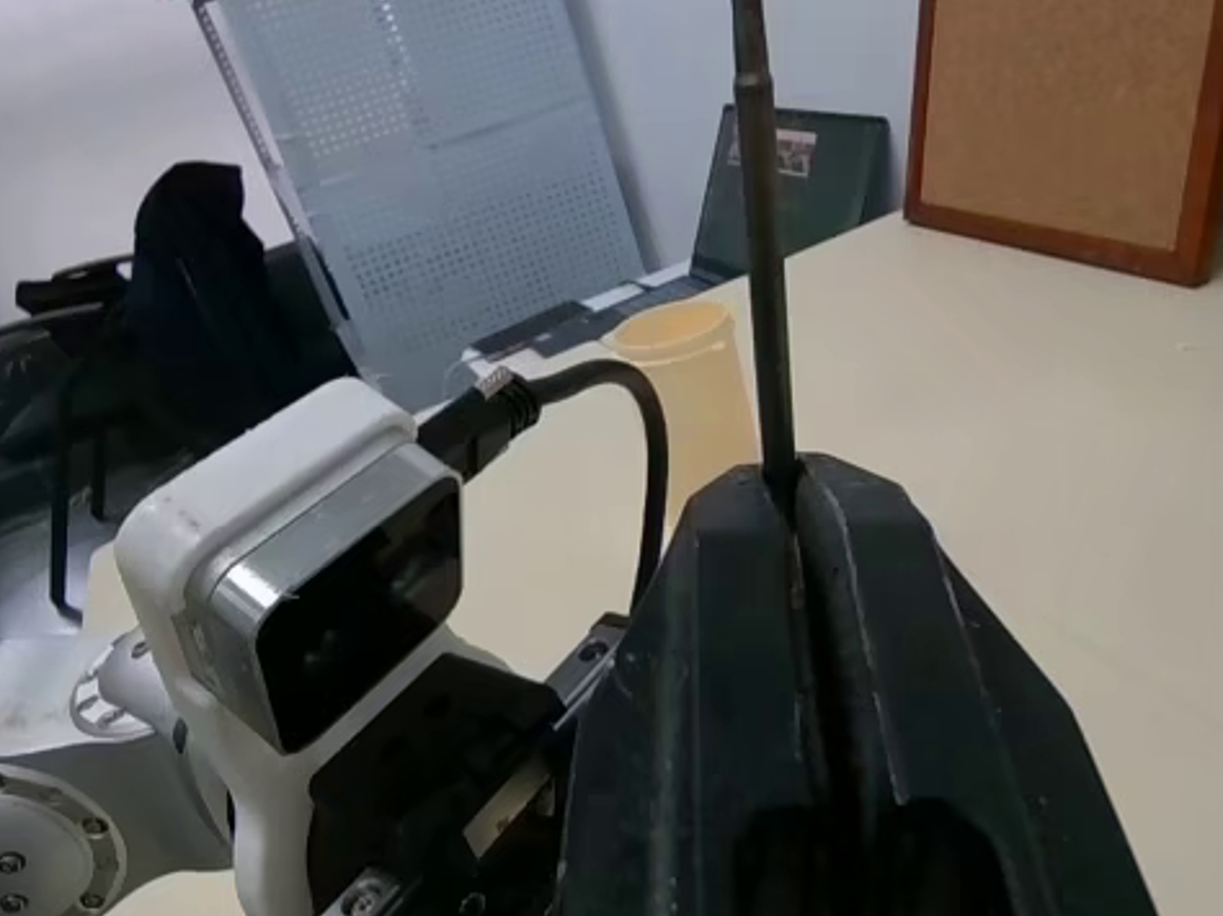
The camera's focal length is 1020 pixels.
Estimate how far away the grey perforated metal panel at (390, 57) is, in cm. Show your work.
Physical span ≈ 44.4 cm
Edges: (252, 100), (563, 4)
Apparent span = √((563 - 252)² + (100 - 4)²) = 325 px
Distance from the camera = focal length × physical span / apparent span = 1020 × 44.4 / 325 = 139.3 cm
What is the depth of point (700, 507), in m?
0.084
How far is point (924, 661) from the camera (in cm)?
6.6
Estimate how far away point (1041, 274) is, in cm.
68.1
